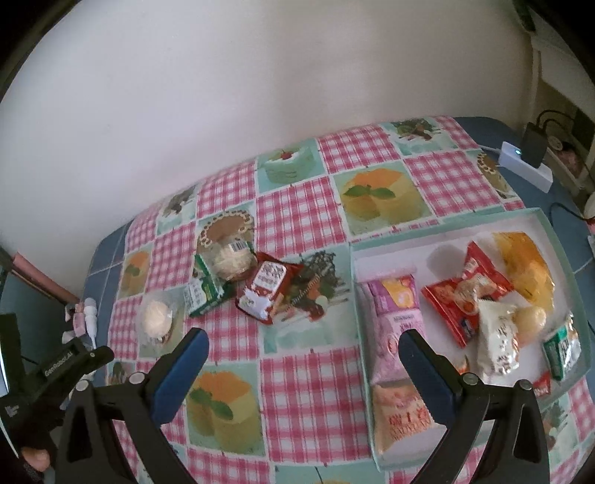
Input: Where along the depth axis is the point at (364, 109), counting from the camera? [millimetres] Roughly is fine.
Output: ~351 millimetres.
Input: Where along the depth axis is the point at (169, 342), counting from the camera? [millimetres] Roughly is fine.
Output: ~287 millimetres.
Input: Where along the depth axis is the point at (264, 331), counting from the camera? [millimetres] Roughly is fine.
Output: ~256 millimetres.
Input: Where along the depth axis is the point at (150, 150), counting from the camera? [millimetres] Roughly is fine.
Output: ~379 millimetres.
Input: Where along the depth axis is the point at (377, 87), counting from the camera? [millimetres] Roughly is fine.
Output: ~312 millimetres.
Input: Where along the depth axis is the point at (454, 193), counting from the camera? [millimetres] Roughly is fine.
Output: ~262 millimetres.
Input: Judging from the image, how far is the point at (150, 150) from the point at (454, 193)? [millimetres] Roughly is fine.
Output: ~581 millimetres.
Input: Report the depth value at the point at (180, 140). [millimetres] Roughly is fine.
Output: ~375 millimetres.
